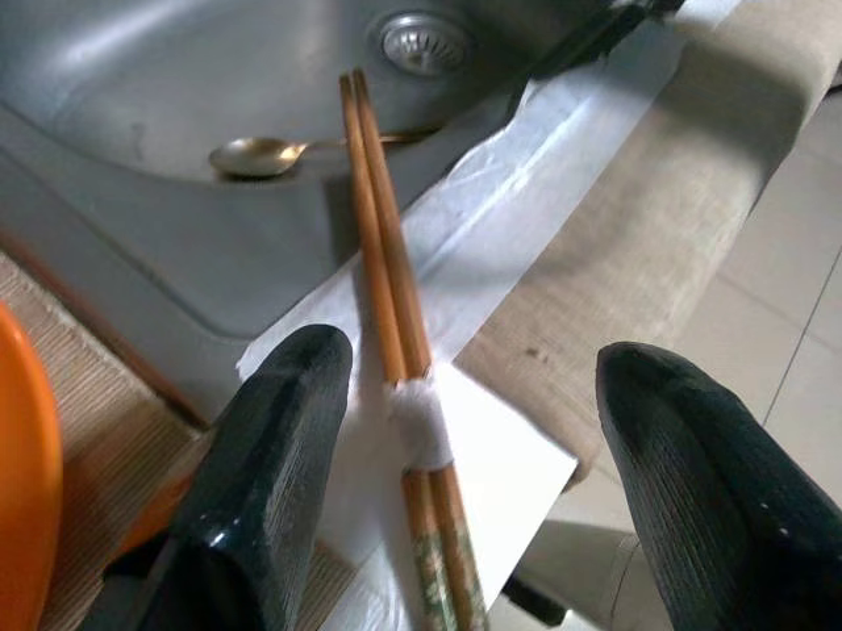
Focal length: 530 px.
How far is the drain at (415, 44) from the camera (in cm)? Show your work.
Actual span ≈ 8.8 cm
Edge pixels: (382, 44), (471, 44)
Span in the image = 471 − 382 = 89 px
Distance = focal length × actual span / span in the image = 530 × 8.8 / 89 = 52.4 cm
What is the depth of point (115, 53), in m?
0.434
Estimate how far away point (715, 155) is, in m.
0.213
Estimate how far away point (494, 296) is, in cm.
17.2
